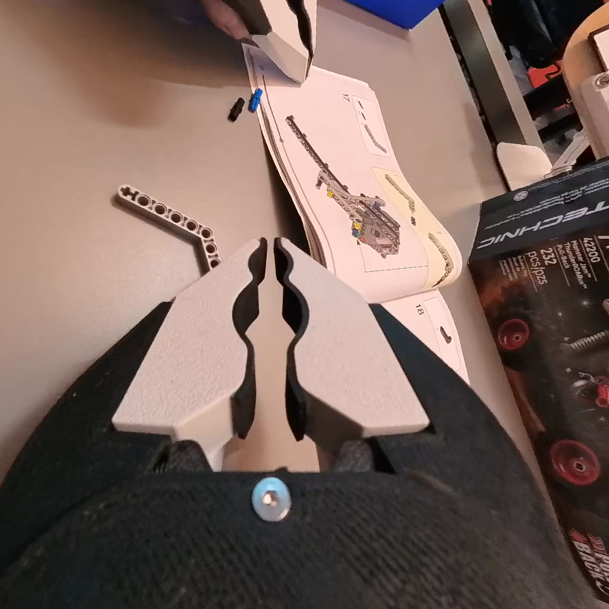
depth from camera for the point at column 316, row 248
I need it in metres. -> 0.177
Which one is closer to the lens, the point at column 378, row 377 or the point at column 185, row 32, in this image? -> point at column 378, row 377
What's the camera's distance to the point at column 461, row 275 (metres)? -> 0.300
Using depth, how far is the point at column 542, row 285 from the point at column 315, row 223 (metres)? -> 0.197
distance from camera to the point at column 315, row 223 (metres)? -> 0.179
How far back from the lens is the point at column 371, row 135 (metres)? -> 0.262
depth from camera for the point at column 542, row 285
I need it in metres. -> 0.270
